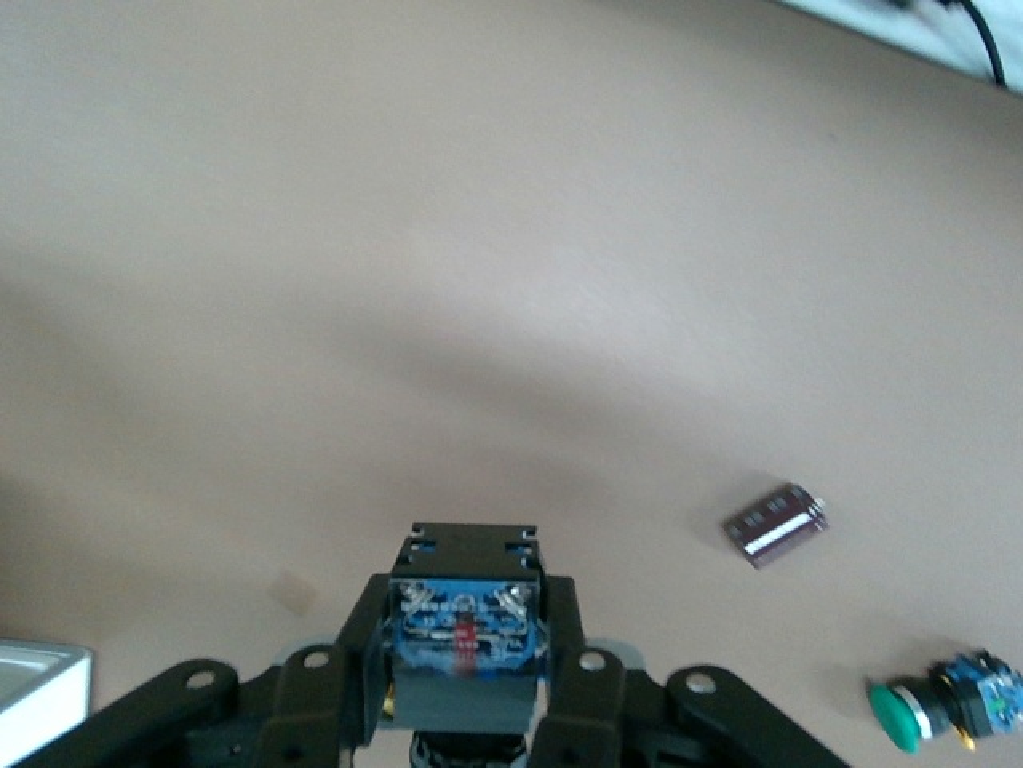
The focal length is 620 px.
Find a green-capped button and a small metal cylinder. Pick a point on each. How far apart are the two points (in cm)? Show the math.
Green-capped button: pixel (927, 714), depth ≈ 36.7 cm
Small metal cylinder: pixel (774, 527), depth ≈ 36.5 cm
Difference in the image plane ≈ 14.7 cm
Depth difference = 36.7 − 36.5 = 0.2 cm
Distance = √(difference in the image plane² + depth difference²) = √(14.7² + 0.2²) = 14.7 cm
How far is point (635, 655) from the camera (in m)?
0.401
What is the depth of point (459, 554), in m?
0.153
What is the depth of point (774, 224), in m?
0.371
